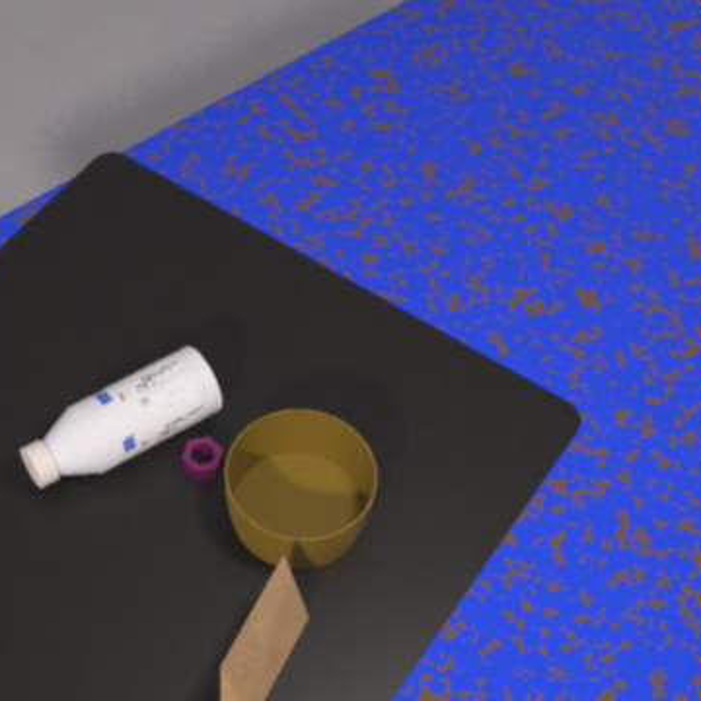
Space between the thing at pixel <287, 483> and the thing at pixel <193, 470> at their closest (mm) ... 13
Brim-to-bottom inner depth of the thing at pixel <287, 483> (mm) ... 46
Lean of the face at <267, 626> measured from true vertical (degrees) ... 17
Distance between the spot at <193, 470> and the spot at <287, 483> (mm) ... 65
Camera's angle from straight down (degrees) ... 36
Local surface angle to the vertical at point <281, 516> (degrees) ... 90
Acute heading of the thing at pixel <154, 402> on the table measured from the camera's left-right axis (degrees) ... 36
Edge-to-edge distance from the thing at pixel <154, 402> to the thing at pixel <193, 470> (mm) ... 9
